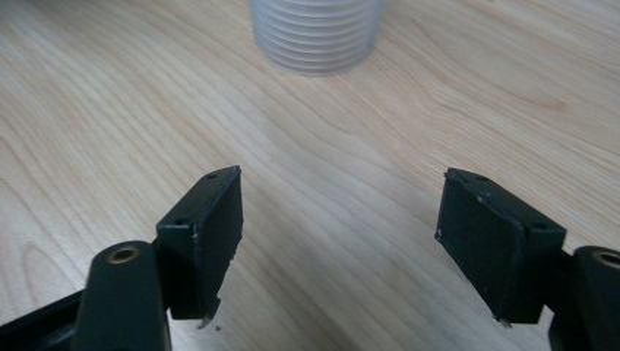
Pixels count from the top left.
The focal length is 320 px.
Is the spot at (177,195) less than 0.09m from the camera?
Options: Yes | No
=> No
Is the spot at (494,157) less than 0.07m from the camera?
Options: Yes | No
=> No
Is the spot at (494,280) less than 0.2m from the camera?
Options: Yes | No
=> Yes
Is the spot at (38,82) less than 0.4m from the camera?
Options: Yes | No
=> Yes
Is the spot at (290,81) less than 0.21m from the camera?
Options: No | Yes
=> Yes
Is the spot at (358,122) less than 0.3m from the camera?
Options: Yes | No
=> Yes
